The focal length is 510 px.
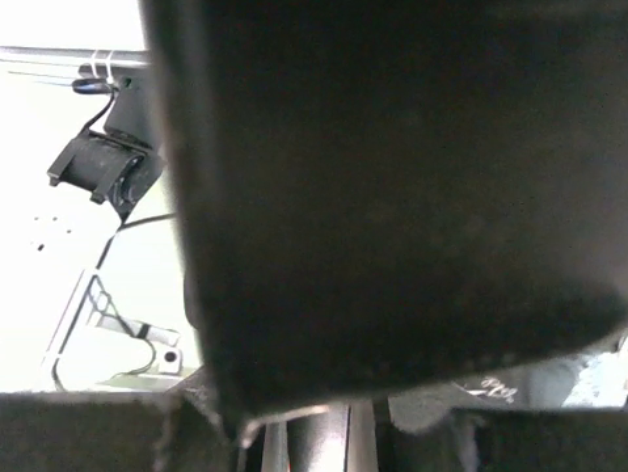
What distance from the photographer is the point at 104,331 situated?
937 mm

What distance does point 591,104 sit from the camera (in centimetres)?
4.2

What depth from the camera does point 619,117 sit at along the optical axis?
0.140ft

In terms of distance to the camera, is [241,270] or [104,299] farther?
[104,299]

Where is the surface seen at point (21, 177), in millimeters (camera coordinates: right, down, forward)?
(-444, -88, 779)

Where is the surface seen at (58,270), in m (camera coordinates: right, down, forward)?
(-0.233, 0.032, 0.469)

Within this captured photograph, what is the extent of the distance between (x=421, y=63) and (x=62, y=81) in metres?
0.745

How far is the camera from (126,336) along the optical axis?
976 mm

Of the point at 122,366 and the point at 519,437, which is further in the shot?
the point at 122,366

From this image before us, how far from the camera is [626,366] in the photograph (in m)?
0.856

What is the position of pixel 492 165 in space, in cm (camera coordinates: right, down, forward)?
(1.5, -0.6, 4.4)

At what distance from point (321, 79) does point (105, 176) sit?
50.0 cm

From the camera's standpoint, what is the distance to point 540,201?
46mm

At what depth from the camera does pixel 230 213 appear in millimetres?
44

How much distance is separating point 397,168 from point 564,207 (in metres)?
0.017

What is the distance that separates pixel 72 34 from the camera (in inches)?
19.93

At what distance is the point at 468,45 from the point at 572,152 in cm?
1.4

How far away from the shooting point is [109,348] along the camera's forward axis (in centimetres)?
94.9
